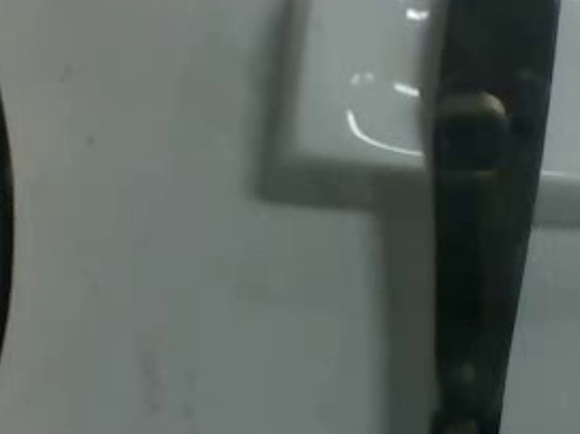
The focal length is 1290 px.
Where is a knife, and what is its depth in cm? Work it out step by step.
Position in the image: (491, 101)
Edges: (434, 231), (528, 243)
Apparent span = sqrt((528 - 434)^2 + (243 - 231)^2) = 95 px
Physical span ≈ 1.4 cm
Depth = focal length * physical span / apparent span = 1290 * 1.4 / 95 = 19.0 cm
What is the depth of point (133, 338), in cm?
20.5
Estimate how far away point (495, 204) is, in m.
0.189
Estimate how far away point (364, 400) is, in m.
0.206
